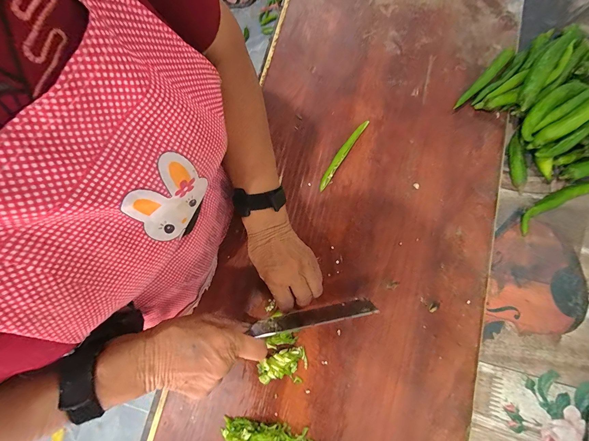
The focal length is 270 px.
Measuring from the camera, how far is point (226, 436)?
351 millimetres

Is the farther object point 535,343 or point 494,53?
point 494,53

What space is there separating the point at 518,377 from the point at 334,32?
1.954ft

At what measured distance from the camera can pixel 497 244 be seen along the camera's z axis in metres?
0.395

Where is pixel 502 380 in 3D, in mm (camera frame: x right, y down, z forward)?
(280, 216, 364)

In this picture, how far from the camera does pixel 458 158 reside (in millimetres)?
411

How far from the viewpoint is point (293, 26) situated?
492 mm

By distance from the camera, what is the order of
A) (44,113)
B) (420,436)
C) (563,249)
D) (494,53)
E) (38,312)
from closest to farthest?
(44,113)
(38,312)
(420,436)
(563,249)
(494,53)

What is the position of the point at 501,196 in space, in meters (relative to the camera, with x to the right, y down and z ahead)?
(0.321, -0.037, 0.418)

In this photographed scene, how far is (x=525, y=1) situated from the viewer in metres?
0.472

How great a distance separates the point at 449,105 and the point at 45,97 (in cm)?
50.2

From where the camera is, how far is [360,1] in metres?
0.485

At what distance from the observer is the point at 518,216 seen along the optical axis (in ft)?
1.333

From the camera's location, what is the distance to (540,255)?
1.295ft

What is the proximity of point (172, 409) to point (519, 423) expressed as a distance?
1.516ft

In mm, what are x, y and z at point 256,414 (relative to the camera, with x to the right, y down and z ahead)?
(-51, 261, 362)

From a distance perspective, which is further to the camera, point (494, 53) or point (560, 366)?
point (494, 53)

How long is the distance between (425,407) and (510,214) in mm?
304

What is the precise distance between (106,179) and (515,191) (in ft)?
1.701

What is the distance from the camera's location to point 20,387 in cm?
21.2

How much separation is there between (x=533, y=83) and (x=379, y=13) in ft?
0.896

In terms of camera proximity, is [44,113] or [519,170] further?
[519,170]

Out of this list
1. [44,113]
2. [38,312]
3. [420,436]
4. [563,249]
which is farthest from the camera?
[563,249]
